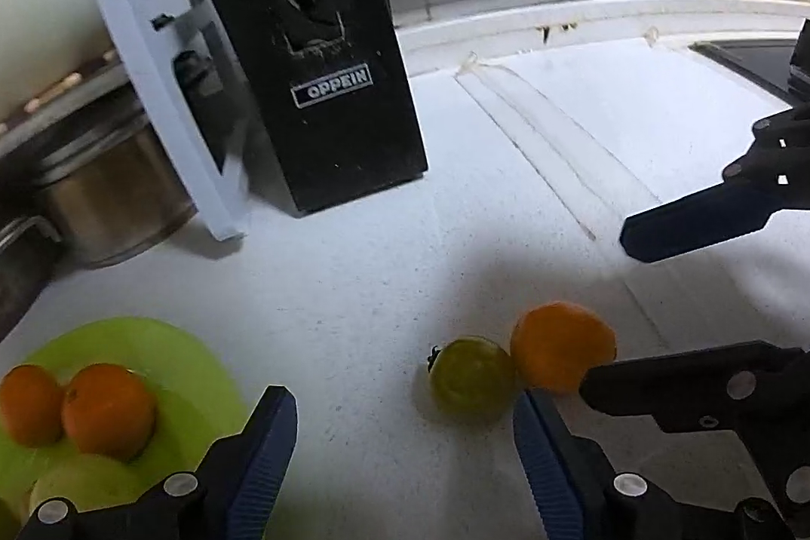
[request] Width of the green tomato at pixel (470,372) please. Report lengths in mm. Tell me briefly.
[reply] Looks like 28 mm.
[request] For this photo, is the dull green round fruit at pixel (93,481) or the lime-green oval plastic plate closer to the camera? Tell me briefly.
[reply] The dull green round fruit is closer to the camera.
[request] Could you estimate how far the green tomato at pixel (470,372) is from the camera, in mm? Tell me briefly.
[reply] 141 mm, roughly.
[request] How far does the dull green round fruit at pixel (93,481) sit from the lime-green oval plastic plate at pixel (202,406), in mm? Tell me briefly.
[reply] Just about 54 mm.
